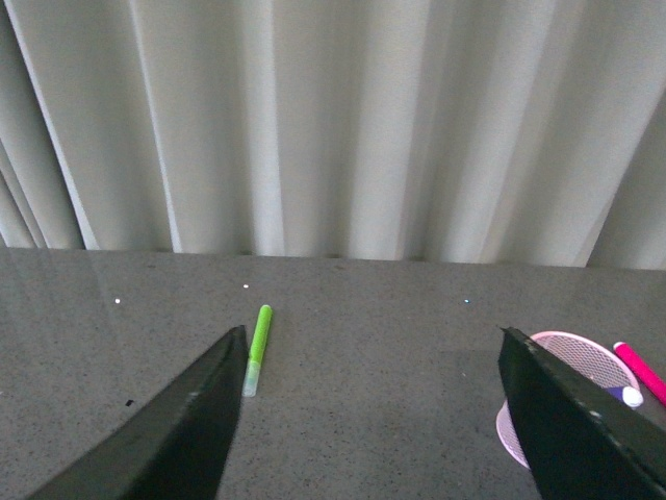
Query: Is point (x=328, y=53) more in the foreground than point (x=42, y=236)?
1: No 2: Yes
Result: 2
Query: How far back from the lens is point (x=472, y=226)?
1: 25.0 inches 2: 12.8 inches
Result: 1
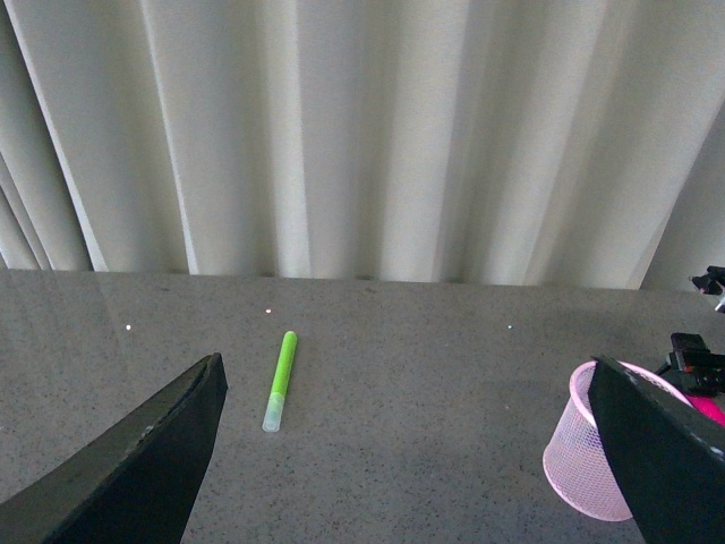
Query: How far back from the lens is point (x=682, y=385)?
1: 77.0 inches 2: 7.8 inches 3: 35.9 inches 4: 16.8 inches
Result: 4
